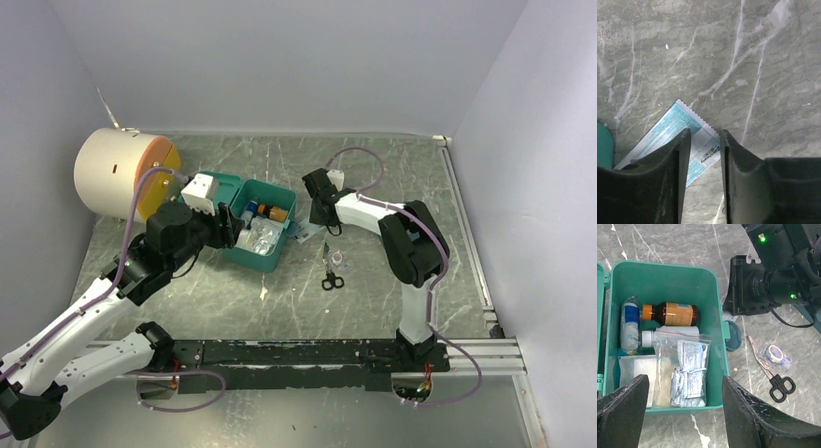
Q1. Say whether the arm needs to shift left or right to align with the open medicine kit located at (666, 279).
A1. That's left.

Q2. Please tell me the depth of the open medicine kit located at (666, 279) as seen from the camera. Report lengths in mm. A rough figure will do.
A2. It's 360 mm away.

